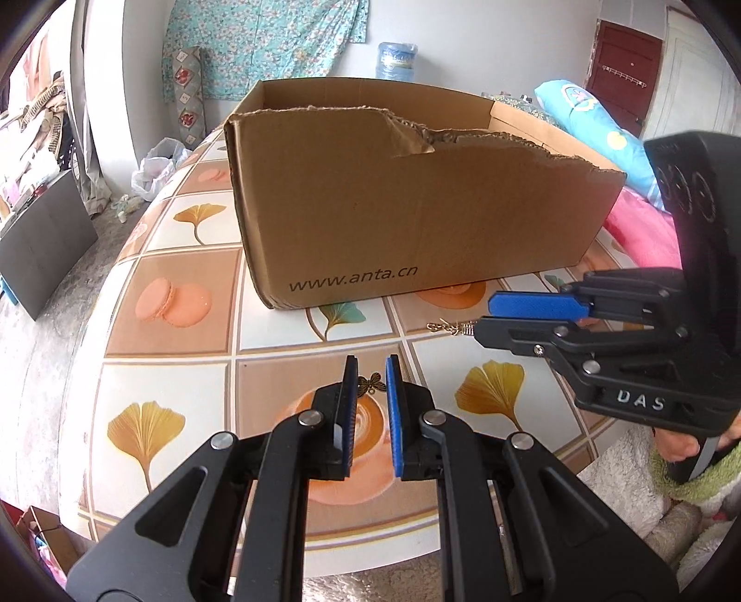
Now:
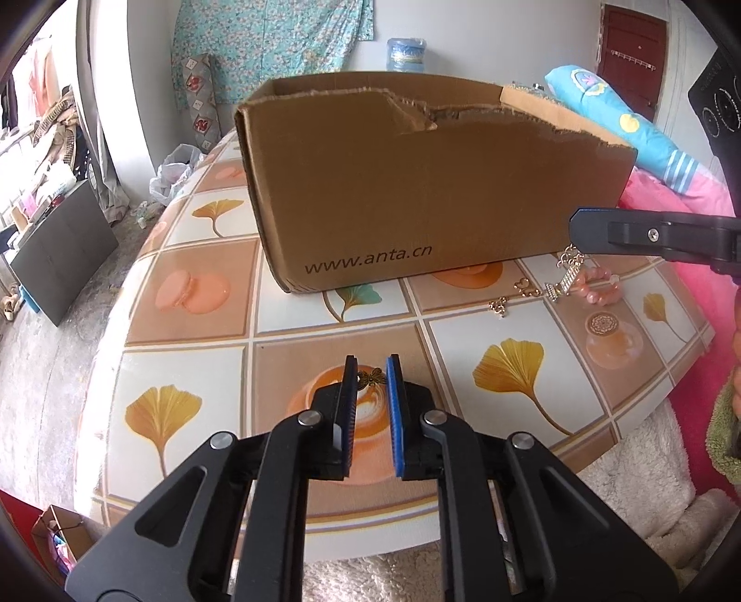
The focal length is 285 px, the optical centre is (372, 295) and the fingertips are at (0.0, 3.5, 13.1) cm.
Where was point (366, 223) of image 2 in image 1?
[353, 242]
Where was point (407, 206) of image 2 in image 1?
[396, 226]
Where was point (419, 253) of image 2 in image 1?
[405, 273]
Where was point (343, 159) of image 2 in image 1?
[335, 176]
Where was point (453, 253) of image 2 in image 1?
[438, 274]
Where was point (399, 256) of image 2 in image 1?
[385, 276]
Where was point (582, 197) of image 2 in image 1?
[570, 220]
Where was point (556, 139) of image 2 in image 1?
[550, 164]
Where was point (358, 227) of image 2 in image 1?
[345, 245]
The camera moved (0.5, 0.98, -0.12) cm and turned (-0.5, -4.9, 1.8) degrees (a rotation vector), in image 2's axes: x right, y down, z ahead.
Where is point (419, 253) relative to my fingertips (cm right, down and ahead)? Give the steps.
Same point in image 1: (405, 273)
Lens distortion: small
Corrected for the turn = (405, 273) rotated by (0.5, 4.9, -1.8) degrees = (429, 269)
Disparity in y = 269 - 253 = 16 px
Pixels from centre = 269 - 295 = -26 px
Depth = (focal length * move down - pixels from centre * move ahead) / disparity = (285 * 0.98 - (-26) * (-0.12)) / 16 = (279.3 - 3.12) / 16 = 276.18 / 16 = 17.3 cm
Right of the camera = (x - centre x) * depth / focal length = (419 - 372) * 17.3 / 285 = 2.9 cm
Down from the camera = (y - centre y) * depth / focal length = (253 - 295) * 17.3 / 285 = -2.5 cm
From the fingertips = (right, down, depth) - fingertips = (2.9, -2.5, 17.3) - (0.0, 3.5, 13.1) = (2.9, -6.0, 4.2) cm
Would closing now pinch that exact spot? no
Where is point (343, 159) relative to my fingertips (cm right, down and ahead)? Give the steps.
Same point in image 1: (335, 176)
Lens distortion: too large to triangulate
Depth ~ 11.3 cm
Right of the camera ~ -1.2 cm
Down from the camera ~ -5.9 cm
From the fingertips = (right, down, depth) - fingertips = (-1.2, -5.9, 11.3) - (0.0, 3.5, 13.1) = (-1.2, -9.4, -1.8) cm
Would closing now pinch that exact spot? no
